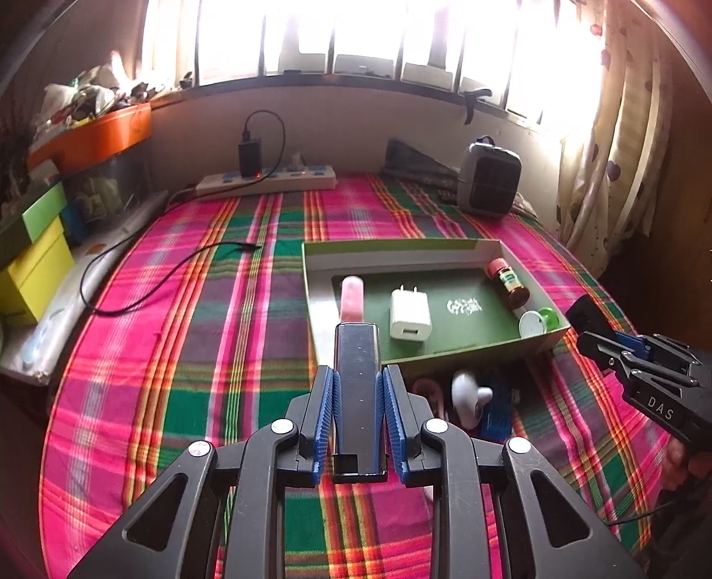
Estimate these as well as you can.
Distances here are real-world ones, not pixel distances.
Based on this photo, what's the distance between point (175, 219) and point (446, 458)?
=> The estimated distance from point (446, 458) to point (175, 219) is 46.8 cm.
Point (323, 93) to point (407, 440), how far?
=> Point (323, 93) and point (407, 440) are 57.6 cm apart.
How far apart, point to point, are point (571, 438) and point (419, 522)?
=> Point (571, 438) and point (419, 522) are 15.1 cm apart.
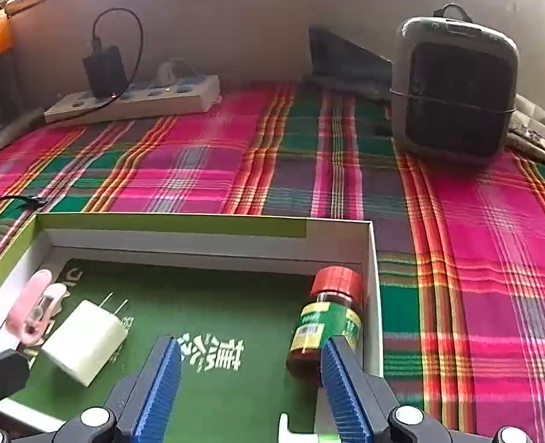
Based on this photo, what's the distance between point (107, 384) and point (498, 26)?
=> The estimated distance from point (498, 26) to point (107, 384) is 56.6 cm.
Point (112, 316) to point (146, 145), how far?
=> Point (112, 316) and point (146, 145) are 23.9 cm apart.
How far apart, point to point, are point (143, 76) and point (213, 225)?
=> Point (143, 76) and point (213, 225) are 40.7 cm apart.
